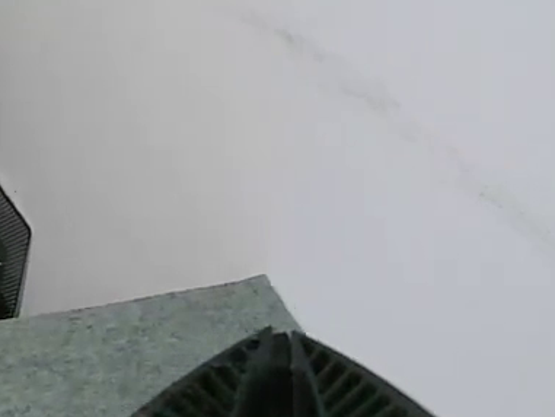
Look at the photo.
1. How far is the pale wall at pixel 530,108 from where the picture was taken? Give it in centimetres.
34.1 centimetres.
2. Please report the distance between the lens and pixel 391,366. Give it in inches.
17.4 inches.
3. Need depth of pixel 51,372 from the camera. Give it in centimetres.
47.6 centimetres.
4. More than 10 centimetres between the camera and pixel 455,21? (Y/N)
Y.
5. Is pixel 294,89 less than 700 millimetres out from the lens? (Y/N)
Y.
